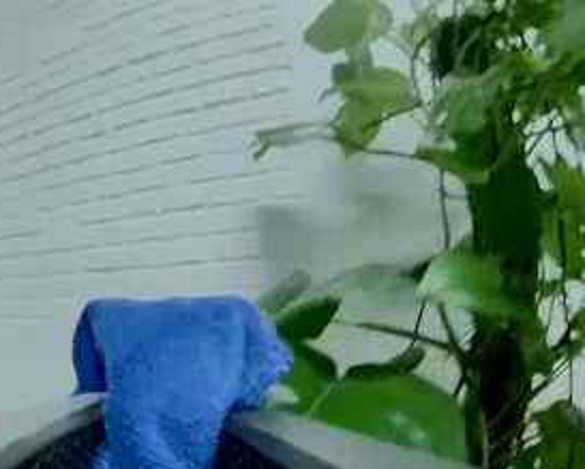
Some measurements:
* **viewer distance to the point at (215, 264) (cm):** 73.9
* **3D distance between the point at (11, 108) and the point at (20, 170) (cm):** 24.8
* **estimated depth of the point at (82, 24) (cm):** 77.9
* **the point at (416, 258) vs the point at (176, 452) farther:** point at (416, 258)
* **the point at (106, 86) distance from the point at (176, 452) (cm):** 97.1
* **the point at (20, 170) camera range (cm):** 74.1
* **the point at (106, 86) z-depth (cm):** 76.4
